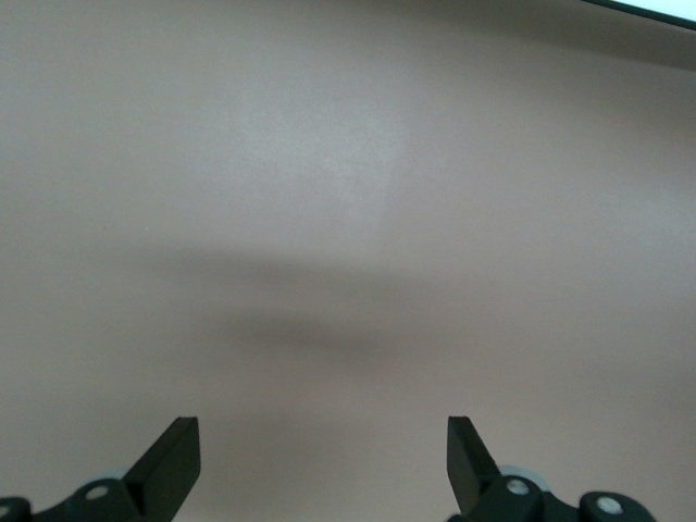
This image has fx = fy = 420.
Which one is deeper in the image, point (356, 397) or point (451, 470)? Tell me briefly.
That's point (356, 397).

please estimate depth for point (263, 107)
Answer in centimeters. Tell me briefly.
Point (263, 107) sits about 47.7 centimeters away.

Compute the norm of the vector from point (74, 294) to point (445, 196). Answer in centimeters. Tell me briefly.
About 45.5 centimeters apart.

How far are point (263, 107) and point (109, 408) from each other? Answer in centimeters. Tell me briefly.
Roughly 40.9 centimeters in a straight line.

